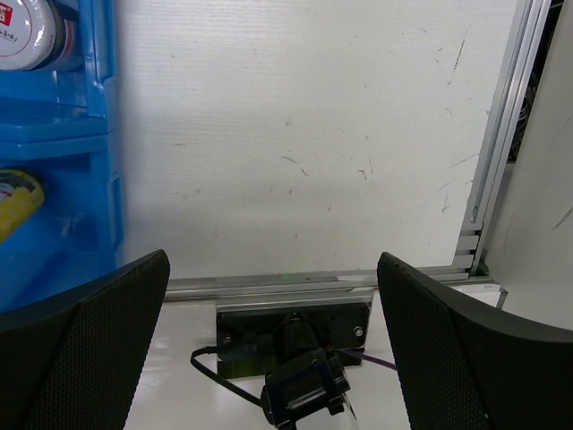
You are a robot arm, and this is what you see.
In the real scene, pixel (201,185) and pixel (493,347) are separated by 33.7 cm, point to point.
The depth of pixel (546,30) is 39.1 cm.
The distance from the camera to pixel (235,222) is 39.4 cm.
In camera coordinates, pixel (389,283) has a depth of 13.2 cm.
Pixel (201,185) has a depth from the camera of 37.1 cm.
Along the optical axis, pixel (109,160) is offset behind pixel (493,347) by 22.6 cm.
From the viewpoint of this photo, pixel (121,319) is 10.8 cm away.
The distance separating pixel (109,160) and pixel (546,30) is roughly 48.1 cm.
